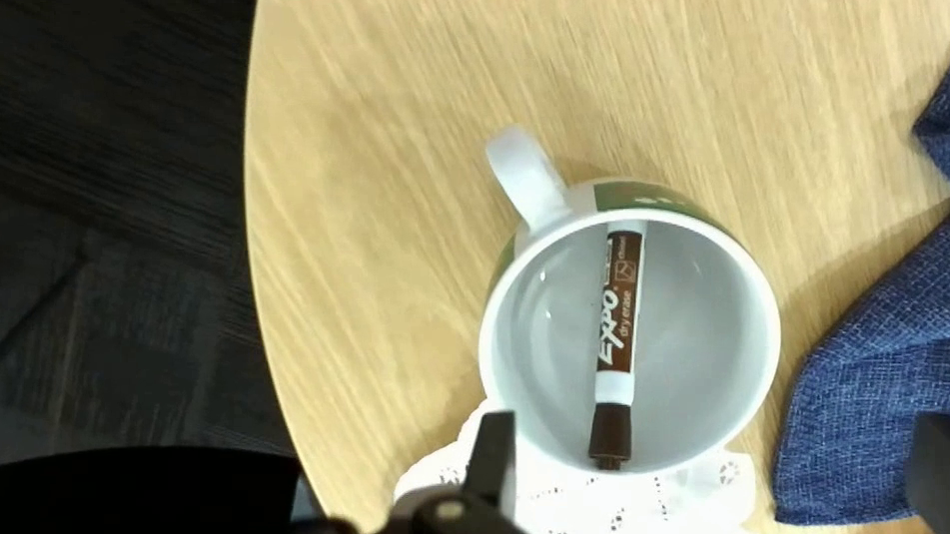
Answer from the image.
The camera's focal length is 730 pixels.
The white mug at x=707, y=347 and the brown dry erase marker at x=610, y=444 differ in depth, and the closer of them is the brown dry erase marker.
